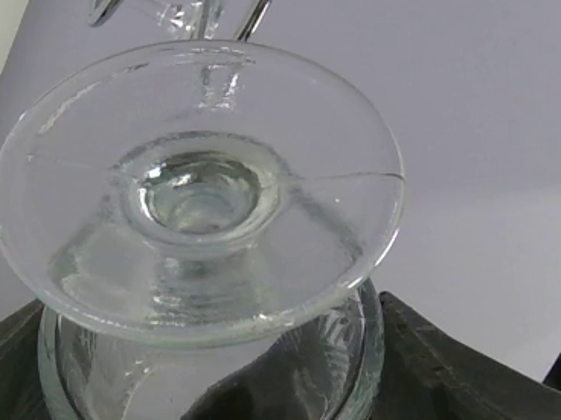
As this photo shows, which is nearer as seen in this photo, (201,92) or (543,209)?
(201,92)

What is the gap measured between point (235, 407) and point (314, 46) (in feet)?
2.524

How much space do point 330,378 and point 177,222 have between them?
0.042 meters

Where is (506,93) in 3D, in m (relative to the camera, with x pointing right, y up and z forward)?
(0.318, 0.164, 0.856)

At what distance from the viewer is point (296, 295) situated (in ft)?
0.288

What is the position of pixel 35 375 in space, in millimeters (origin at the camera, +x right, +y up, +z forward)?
(-38, -26, 90)

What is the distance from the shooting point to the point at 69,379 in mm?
104

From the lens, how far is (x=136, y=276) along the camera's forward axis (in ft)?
0.289

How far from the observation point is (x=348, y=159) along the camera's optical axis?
0.100 m

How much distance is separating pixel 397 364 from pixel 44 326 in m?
0.065

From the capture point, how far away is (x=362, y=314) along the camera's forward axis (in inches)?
4.66

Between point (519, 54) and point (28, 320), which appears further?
point (519, 54)

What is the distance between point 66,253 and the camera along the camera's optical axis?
0.088 meters

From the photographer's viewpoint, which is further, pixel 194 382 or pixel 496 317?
pixel 496 317

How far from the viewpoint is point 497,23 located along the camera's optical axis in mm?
834

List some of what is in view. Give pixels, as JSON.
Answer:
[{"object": "wine glass", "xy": [206, 309]}]

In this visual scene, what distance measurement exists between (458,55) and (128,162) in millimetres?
813

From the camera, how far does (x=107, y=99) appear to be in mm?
107
